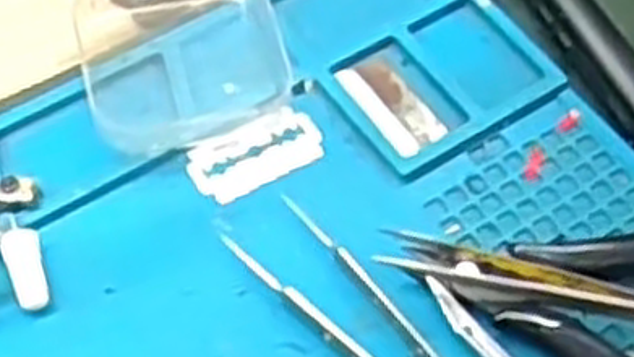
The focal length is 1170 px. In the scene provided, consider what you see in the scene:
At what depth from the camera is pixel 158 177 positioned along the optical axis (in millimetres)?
362

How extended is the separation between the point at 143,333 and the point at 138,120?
7.2 centimetres

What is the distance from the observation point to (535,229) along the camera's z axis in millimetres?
358

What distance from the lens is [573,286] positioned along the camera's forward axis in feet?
1.10

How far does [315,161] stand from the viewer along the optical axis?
370 millimetres

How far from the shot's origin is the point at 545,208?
36.2 centimetres

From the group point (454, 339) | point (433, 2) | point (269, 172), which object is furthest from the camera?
point (433, 2)

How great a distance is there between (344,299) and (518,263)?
2.05 inches

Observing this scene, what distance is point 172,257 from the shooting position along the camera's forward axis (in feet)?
1.14

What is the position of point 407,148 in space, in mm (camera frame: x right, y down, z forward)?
(29, -9, 374)

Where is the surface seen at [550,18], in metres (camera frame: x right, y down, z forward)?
(0.079, -0.054, 0.398)

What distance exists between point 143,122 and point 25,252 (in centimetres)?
5.6

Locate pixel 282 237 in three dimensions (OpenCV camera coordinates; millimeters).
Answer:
(-10, 18, 349)

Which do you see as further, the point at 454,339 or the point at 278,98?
the point at 278,98

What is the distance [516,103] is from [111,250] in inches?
5.41

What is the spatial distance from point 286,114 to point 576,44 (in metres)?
0.10

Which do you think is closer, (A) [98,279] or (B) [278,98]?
(A) [98,279]

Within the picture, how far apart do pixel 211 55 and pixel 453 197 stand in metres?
0.09

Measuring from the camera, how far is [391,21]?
15.69 inches

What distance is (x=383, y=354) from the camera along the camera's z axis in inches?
13.05

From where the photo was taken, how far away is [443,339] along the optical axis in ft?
1.08

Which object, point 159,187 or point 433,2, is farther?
point 433,2

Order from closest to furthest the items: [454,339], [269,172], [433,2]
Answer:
[454,339] < [269,172] < [433,2]
